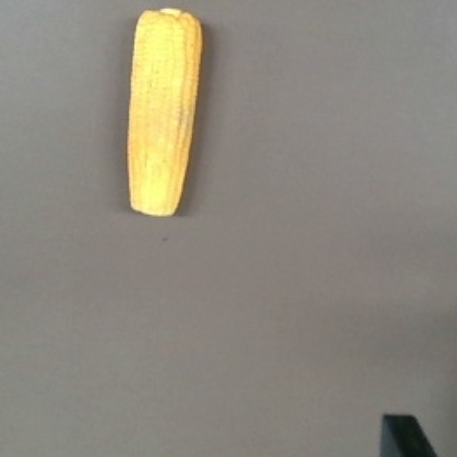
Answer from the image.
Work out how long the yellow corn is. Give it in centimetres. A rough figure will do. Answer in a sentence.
Tip to tip, the yellow corn measures about 15 centimetres.
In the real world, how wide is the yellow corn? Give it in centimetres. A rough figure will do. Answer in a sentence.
To grasp the yellow corn, the gripper must open about 5 centimetres.
